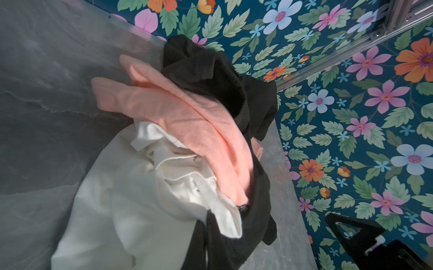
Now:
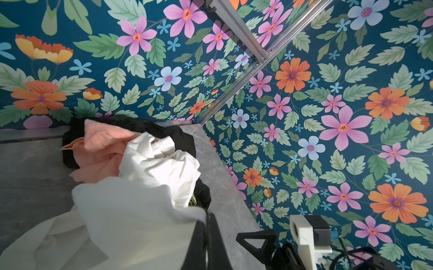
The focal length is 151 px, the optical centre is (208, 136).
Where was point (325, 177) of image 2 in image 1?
[423, 200]
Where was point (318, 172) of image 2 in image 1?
[414, 191]
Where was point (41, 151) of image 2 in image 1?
[147, 52]
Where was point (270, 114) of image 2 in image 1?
[367, 104]
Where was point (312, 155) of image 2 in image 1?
[413, 167]
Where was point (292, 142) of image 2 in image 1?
[387, 145]
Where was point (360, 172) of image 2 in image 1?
out of view
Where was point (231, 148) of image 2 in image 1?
[294, 132]
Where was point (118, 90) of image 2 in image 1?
[229, 11]
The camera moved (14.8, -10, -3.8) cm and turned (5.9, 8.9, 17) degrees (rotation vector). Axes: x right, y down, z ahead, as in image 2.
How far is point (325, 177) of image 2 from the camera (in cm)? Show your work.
In image 1: (423, 200)
Lens distortion: small, but non-square pixels can throw off triangulation
Estimated depth ≈ 56.1 cm
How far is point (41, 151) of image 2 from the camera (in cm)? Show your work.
In image 1: (147, 52)
Lens distortion: small, but non-square pixels can throw off triangulation
Estimated depth ≈ 30.2 cm
